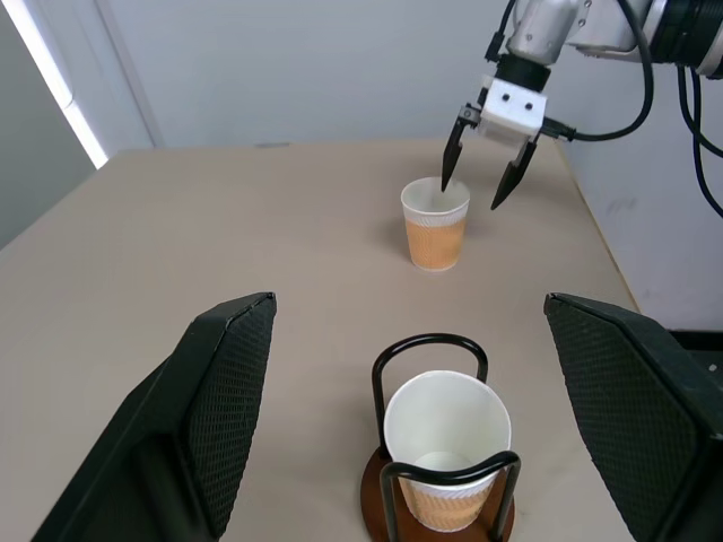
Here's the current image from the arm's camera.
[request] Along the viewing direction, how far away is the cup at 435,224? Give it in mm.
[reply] ~429 millimeters
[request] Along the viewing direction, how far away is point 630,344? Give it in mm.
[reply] ~71 millimeters
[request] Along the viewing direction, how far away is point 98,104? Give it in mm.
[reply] ~990 millimeters
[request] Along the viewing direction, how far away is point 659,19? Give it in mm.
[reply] ~350 millimeters
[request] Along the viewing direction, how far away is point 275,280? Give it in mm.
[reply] ~498 millimeters
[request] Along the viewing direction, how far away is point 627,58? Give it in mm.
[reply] ~379 millimeters
